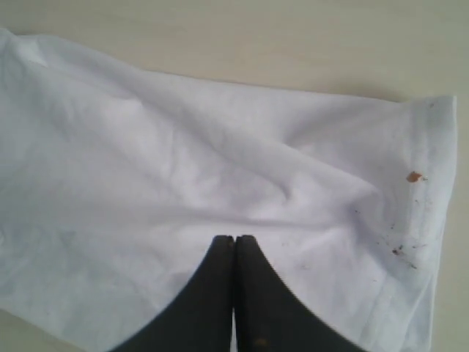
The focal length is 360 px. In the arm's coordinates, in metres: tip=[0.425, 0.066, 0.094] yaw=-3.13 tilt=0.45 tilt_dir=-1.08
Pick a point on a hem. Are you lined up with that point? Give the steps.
Hem: at (440, 220)
Where the gripper would land: (270, 217)
Error right in the picture ≈ 0.104 m
Error up in the picture ≈ 0.003 m
Picture right, in the arm's axes = (cos(yaw), sin(yaw)) = (cos(-3.13), sin(-3.13)) = (-1.000, -0.012)
Picture up, in the arm's axes = (-sin(yaw), cos(yaw)) = (0.012, -1.000)
Move = error right * picture right + error up * picture up = 0.104 * (-1.000, -0.012) + 0.003 * (0.012, -1.000) = (-0.104, -0.004) m
New position = tip + move = (0.425, 0.066) + (-0.104, -0.004) = (0.321, 0.062) m
Distance to move = sqrt((-0.104)^2 + (-0.004)^2) = 0.104 m
Lined up (within 0.02 m)? 0.104 >= 0.02, so no
